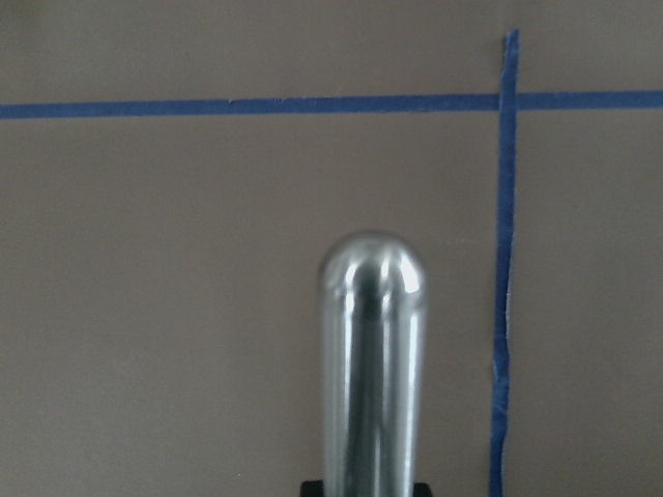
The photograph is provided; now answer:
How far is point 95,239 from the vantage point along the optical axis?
0.295m

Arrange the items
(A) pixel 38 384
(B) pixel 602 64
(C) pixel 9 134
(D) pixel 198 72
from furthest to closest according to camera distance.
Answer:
(A) pixel 38 384 > (C) pixel 9 134 > (D) pixel 198 72 > (B) pixel 602 64

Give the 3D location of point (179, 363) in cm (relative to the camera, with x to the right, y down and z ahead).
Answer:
(-9.3, 6.9, 29.5)

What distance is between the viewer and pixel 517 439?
0.261 m

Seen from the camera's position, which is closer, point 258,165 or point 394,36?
point 394,36

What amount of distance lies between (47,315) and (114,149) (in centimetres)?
11.8

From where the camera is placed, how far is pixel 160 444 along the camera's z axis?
306 mm

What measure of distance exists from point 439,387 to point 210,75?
0.214 m

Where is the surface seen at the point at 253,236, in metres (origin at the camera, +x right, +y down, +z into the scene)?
(-0.045, -0.008, 0.274)

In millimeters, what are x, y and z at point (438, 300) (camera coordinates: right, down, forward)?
(57, 26, 258)

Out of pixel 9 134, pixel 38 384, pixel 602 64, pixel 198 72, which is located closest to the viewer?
pixel 602 64

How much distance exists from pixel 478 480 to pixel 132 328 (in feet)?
0.728

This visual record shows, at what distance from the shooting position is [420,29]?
0.242m

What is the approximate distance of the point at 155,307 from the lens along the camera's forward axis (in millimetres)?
293

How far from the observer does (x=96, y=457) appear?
31.7 centimetres

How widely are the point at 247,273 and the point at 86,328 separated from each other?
0.115 metres

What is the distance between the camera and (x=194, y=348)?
291mm

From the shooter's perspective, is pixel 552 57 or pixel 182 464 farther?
pixel 182 464

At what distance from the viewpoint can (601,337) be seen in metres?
0.249

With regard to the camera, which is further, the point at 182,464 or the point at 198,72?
the point at 182,464

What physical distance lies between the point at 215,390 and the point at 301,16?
219 mm

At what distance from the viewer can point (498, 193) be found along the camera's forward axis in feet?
0.811

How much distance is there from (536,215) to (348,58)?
0.126 meters
